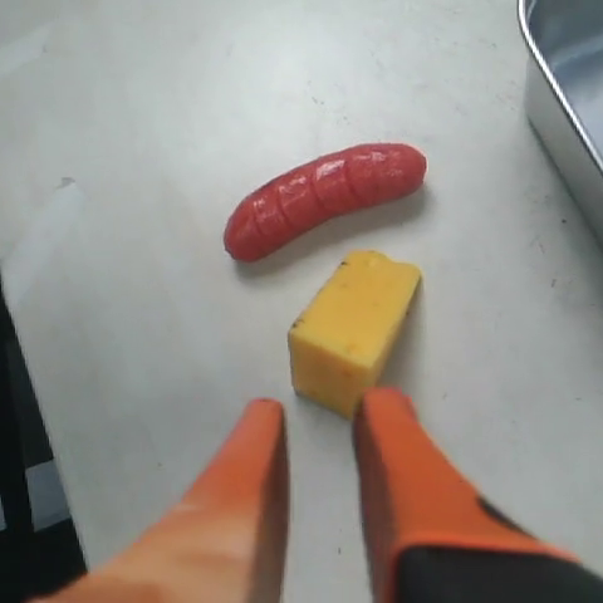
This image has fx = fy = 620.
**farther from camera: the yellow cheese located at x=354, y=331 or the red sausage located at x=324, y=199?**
The red sausage lies farther out.

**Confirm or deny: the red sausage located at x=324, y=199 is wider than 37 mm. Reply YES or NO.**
NO

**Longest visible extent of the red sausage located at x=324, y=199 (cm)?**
It's 9.6 cm long.

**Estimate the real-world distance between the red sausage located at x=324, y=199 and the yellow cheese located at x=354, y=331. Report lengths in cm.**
7.1 cm or so.

